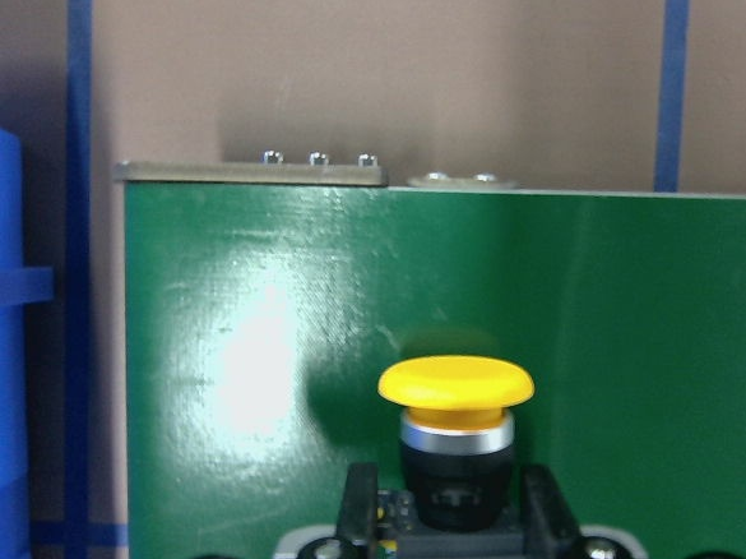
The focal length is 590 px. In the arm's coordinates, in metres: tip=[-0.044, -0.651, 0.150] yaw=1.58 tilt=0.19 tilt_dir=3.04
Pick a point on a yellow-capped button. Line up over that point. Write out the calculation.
Yellow-capped button: pixel (457, 392)
Spot straight below the gripper: (457, 497)
Error right in the image ≈ 0.000 m
Error up in the image ≈ 0.029 m
Image right, in the arm's axes = (cos(yaw), sin(yaw)) = (cos(1.58), sin(1.58)) = (-0.009, 1.000)
Image up, in the arm's axes = (-sin(yaw), cos(yaw)) = (-1.000, -0.009)
Move = error right * image right + error up * image up = 0.000 * (-0.009, 1.000) + 0.029 * (-1.000, -0.009) = (-0.029, 0.000) m
New position = tip + move = (-0.044, -0.651) + (-0.029, 0.000) = (-0.073, -0.651) m
Distance to move = sqrt((-0.029)^2 + 0.000^2) = 0.029 m
Lined up already (within 0.02 m)? 0.029 >= 0.02, so no
